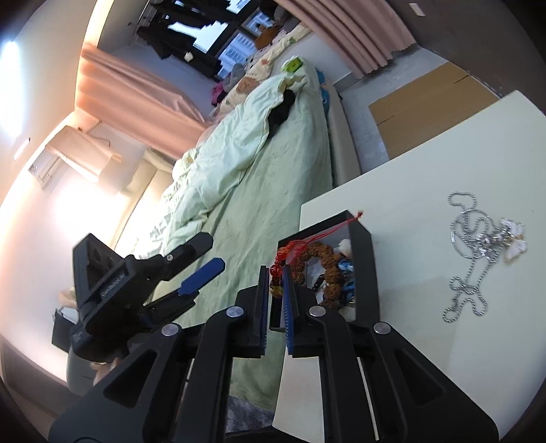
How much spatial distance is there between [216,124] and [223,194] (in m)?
1.253

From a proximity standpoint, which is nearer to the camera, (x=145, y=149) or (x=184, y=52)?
(x=184, y=52)

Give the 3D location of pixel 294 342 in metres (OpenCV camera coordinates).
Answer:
(0.008, 0.046, 0.067)

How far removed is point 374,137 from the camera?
97.1 centimetres

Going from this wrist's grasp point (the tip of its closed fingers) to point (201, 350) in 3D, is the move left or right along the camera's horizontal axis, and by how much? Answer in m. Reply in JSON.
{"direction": "left", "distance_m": 0.024}

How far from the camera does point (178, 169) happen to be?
1551 mm

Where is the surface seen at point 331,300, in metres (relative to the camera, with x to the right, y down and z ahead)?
(0.061, 0.086, 0.202)

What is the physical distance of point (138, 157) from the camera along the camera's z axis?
84.13 inches

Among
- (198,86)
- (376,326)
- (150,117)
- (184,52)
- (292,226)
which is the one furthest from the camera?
(198,86)

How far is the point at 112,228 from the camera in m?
1.725

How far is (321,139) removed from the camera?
614mm

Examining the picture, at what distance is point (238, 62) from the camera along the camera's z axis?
2126 millimetres

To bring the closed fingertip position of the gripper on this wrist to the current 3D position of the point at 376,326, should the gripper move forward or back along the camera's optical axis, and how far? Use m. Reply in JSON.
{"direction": "back", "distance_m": 0.064}

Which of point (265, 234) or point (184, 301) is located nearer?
point (184, 301)

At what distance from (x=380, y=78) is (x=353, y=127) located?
21.33 inches

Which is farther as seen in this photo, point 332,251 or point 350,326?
point 332,251

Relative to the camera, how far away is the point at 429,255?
6.70 inches

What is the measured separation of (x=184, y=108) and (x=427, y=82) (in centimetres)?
195.2

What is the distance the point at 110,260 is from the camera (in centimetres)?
18.4

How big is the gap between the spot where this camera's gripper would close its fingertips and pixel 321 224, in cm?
12.6

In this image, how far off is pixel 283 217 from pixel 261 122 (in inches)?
17.83

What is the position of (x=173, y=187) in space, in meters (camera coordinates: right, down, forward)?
(-0.758, -0.234, 1.459)

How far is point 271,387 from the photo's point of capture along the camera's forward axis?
229mm

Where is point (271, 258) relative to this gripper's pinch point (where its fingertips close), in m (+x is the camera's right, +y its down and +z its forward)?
(-0.005, 0.037, 0.254)

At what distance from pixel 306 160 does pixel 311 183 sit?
0.075 metres

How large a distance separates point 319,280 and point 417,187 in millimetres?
170

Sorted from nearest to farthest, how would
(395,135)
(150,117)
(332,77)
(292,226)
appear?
(292,226) < (395,135) < (332,77) < (150,117)
